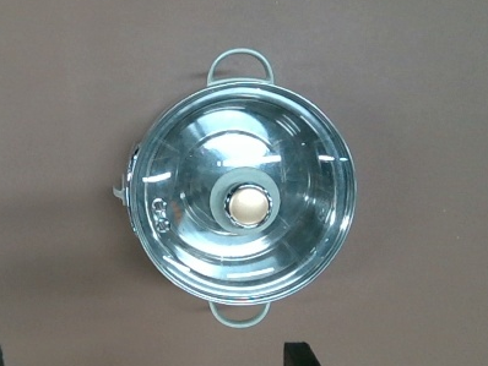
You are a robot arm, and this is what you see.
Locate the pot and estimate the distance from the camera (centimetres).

(x=244, y=201), 45.4 cm

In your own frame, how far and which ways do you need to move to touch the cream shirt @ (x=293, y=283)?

Not visible.

